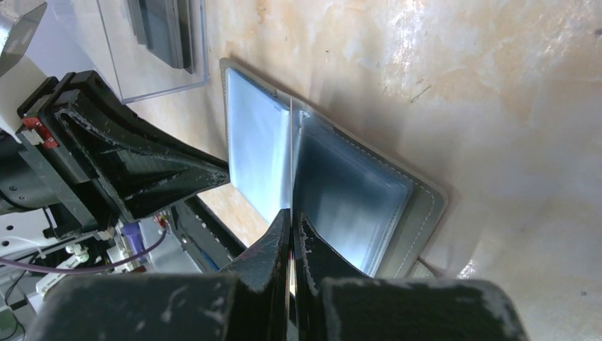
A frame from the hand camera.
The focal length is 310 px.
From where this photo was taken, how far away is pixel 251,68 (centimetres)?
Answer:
18.6 cm
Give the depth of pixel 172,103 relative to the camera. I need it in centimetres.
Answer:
31.8 cm
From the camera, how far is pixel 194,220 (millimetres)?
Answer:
410 mm
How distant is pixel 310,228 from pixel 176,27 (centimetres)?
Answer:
19.4 cm
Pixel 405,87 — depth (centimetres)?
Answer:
11.4 cm
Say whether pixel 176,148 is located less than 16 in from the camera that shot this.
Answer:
yes
